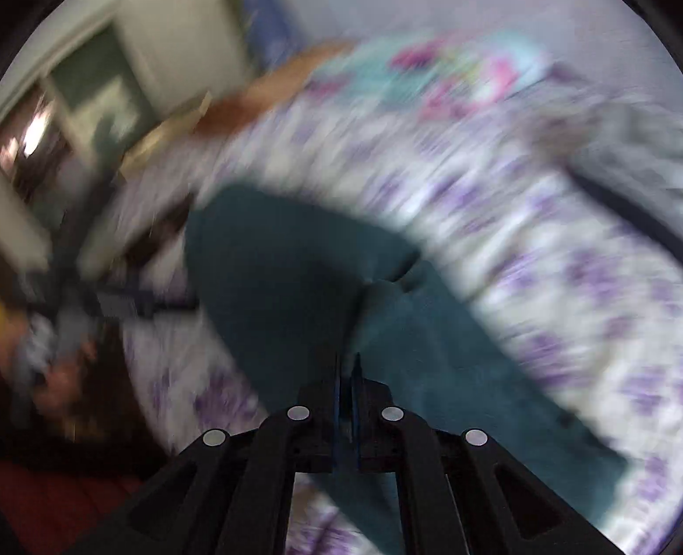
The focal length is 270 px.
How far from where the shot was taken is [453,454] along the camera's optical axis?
6.0 centimetres

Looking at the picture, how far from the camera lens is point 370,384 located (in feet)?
0.30

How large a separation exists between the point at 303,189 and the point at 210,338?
164 millimetres

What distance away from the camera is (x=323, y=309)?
17.0 cm

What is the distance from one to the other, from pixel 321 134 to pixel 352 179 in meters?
0.14

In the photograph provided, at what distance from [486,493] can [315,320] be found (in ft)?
0.45

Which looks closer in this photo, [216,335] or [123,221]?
[216,335]

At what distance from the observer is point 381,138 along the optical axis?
0.920 ft

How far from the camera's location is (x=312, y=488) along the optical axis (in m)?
0.11

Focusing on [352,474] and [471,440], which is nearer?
[471,440]

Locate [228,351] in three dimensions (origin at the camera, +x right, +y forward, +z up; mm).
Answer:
(-78, 170, -50)

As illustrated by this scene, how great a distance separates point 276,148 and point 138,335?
29.8cm

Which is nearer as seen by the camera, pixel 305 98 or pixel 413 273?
pixel 413 273

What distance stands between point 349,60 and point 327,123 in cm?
21.9

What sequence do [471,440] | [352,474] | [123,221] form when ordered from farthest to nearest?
[123,221] → [352,474] → [471,440]

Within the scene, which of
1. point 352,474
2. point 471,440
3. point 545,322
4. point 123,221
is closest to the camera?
point 471,440

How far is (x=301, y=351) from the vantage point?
15.7 centimetres

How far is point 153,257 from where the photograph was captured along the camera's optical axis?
28.4 cm

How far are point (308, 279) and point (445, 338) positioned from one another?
9.8 cm

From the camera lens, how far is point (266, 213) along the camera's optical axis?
0.25 metres

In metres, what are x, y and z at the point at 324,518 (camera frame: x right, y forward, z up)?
(-0.009, 0.097, -0.123)

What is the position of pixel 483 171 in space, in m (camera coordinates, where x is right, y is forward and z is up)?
(0.132, 0.214, 0.100)

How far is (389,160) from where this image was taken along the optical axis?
0.818ft
